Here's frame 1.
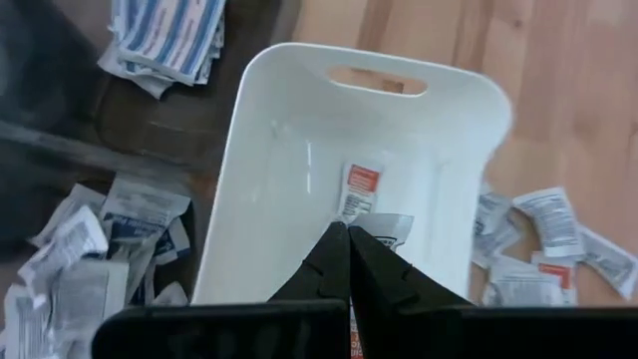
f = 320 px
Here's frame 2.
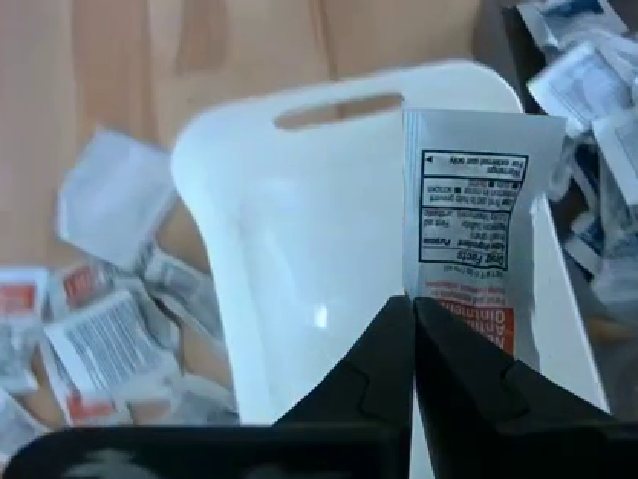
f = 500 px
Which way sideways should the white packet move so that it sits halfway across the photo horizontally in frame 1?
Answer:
left
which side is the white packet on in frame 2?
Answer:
left
